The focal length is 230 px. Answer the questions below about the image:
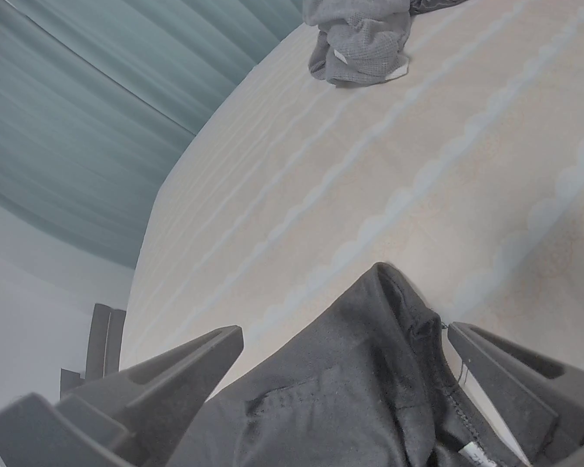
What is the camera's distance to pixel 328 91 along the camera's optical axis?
0.917 feet

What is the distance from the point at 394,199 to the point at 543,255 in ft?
0.330

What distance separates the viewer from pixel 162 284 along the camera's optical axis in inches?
18.96

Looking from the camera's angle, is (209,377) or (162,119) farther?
(162,119)

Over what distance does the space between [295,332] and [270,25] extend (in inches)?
58.13

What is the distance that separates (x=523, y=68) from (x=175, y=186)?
1.019m

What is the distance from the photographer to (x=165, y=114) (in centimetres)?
124.8

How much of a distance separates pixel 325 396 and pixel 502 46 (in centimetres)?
32.1

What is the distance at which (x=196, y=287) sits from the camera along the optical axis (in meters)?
0.336

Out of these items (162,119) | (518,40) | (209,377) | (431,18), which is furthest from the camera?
(162,119)

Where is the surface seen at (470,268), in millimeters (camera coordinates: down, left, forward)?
(21, -95, 97)

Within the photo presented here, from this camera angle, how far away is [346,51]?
19.3 cm

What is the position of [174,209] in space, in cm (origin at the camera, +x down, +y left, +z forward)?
(-6.9, 37.1, 68.6)

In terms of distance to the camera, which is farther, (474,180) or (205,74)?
(205,74)

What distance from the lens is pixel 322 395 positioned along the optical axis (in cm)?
12.2

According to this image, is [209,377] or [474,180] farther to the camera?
[474,180]

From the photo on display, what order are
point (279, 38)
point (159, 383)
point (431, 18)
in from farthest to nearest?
point (279, 38) > point (431, 18) > point (159, 383)

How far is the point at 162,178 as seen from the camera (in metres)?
1.567

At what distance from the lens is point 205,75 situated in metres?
1.131

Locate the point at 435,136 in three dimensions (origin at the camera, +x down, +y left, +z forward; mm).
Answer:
(-73, -106, 138)

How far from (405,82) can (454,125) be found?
9.2 cm

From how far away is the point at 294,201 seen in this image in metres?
0.233

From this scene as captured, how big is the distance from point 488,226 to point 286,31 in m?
1.475
